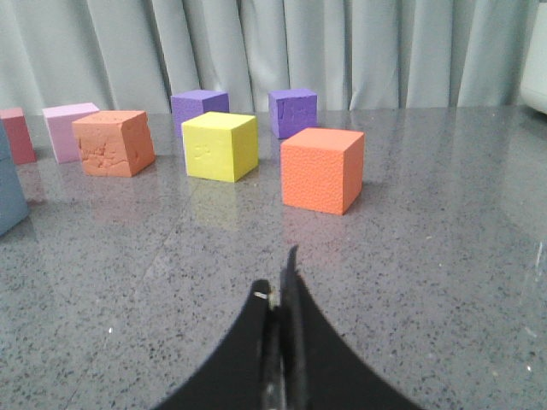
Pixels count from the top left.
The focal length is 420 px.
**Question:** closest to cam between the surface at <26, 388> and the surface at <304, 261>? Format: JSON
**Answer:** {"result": "surface at <26, 388>"}

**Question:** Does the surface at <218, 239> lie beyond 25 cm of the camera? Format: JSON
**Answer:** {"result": true}

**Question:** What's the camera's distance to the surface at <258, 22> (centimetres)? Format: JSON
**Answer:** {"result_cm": 71.5}

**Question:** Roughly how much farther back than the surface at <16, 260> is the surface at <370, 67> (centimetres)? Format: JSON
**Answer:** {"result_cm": 39.8}

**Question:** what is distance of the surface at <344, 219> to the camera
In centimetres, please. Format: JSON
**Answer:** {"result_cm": 36.6}

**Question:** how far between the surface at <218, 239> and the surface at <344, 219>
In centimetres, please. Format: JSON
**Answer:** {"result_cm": 11.0}

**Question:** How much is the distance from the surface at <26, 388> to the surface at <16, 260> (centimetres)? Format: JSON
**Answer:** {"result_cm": 14.1}

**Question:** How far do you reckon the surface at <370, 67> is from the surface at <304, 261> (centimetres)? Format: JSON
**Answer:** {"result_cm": 51.4}

